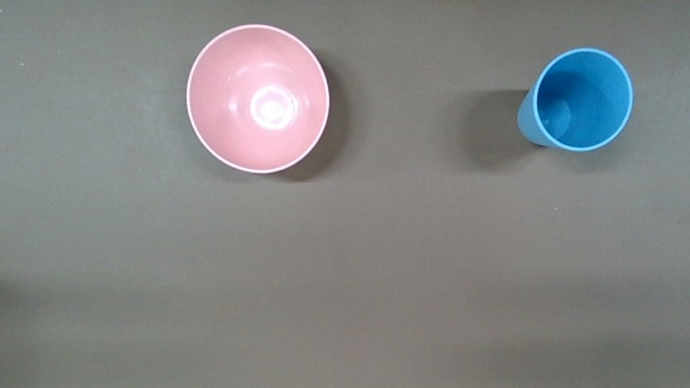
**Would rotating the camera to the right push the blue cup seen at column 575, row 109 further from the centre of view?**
no

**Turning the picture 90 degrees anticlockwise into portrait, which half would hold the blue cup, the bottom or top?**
top

